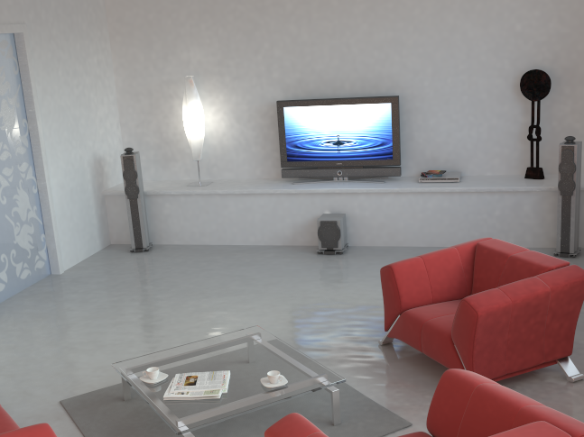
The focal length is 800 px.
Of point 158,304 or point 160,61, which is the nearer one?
point 158,304

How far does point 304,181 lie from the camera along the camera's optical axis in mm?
9059

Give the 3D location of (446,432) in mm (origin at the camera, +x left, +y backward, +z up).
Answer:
(-743, -3813, -1035)

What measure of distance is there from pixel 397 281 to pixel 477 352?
0.91 metres

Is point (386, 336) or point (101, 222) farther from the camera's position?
point (101, 222)

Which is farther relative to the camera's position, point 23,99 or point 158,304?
point 23,99

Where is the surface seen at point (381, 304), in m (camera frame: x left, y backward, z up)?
(-0.77, -6.88, -0.75)

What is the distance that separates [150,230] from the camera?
30.7 feet

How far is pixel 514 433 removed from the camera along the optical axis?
3.19 m

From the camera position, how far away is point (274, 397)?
15.2 feet

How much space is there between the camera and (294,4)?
8889mm

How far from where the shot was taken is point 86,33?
9035mm

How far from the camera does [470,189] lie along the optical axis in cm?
823

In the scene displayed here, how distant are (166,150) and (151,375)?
5145 mm

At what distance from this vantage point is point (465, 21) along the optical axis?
8470mm

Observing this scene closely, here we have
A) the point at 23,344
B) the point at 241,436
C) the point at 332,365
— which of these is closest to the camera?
the point at 241,436

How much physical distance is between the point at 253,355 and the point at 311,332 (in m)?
1.18

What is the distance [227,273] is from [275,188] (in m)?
1.25

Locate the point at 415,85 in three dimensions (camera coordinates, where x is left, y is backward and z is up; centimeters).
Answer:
(-134, -876, 145)

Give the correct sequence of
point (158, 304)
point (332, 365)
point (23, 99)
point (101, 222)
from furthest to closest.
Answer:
point (101, 222) > point (23, 99) > point (158, 304) > point (332, 365)

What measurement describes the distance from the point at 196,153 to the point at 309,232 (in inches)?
63.8

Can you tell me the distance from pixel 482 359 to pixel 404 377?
663 mm

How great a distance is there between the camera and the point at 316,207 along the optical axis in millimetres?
8761
